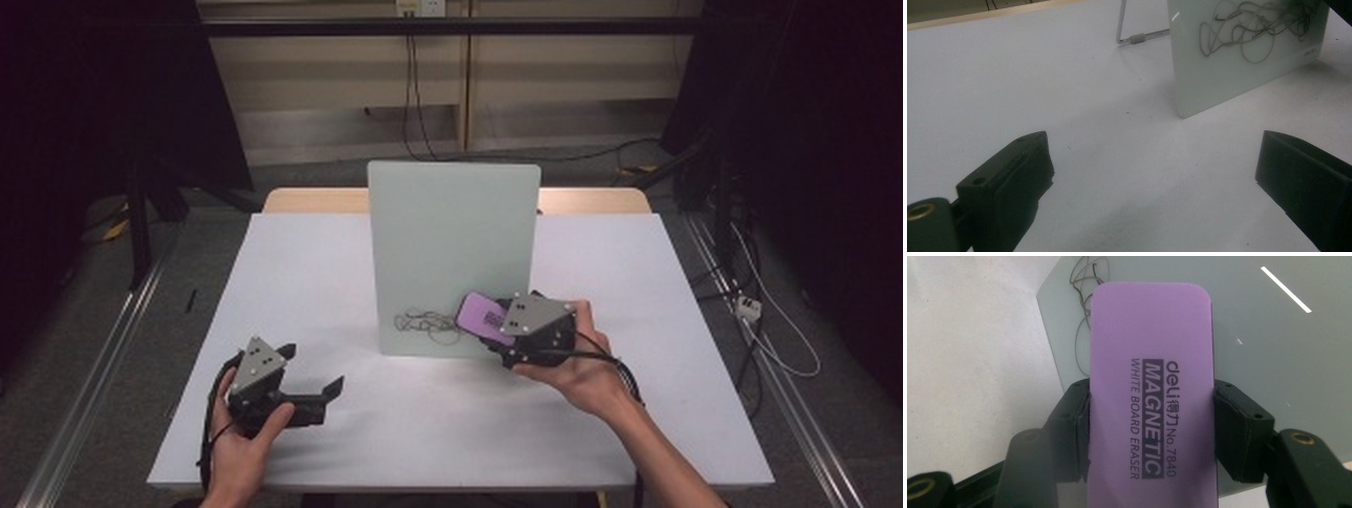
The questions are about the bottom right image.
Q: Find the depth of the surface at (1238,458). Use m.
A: 0.073
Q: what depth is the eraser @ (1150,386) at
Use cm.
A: 8.5
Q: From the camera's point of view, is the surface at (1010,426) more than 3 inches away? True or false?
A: true
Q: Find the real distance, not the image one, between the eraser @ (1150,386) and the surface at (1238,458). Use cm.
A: 3.7
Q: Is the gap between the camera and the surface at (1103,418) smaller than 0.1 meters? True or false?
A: true
